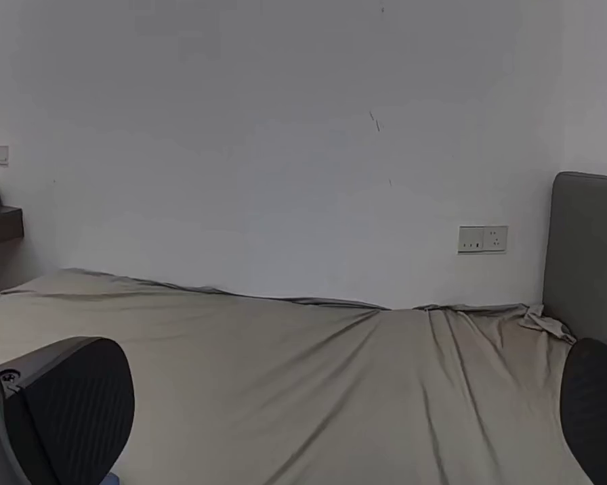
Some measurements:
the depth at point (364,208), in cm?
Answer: 130.6 cm
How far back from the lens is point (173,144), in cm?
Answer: 136.0 cm
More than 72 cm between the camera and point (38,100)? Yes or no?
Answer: yes
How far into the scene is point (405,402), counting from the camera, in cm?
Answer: 83.9 cm
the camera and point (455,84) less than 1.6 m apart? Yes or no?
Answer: yes
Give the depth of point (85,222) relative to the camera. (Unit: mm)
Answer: 1515 mm
